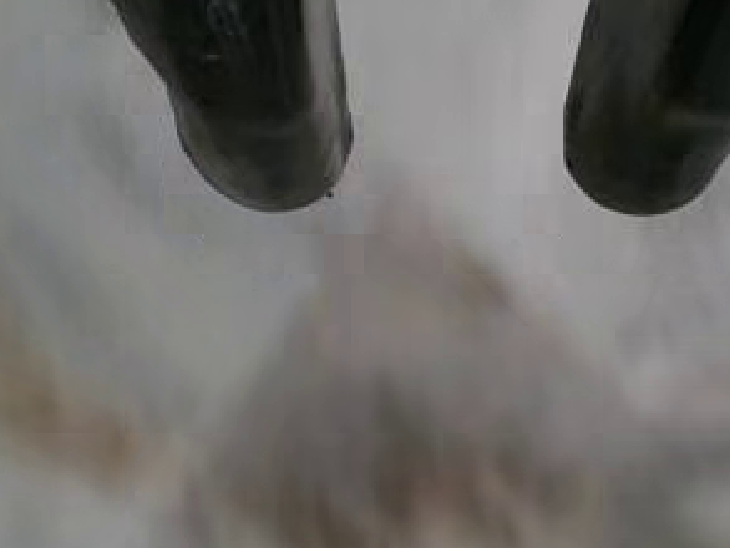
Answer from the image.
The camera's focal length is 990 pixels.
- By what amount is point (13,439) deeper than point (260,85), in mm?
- Approximately 805 millimeters.
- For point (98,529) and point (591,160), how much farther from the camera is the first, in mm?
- Approximately 811 millimeters.
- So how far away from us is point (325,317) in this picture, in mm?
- Approximately 798 millimeters.
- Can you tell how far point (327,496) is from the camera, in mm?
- Approximately 884 millimeters.
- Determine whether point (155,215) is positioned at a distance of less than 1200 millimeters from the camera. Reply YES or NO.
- YES.
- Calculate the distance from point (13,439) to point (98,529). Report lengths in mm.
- Approximately 110 millimeters.
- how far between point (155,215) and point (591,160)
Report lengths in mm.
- Approximately 690 millimeters.
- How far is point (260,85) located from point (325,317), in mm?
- Approximately 728 millimeters.
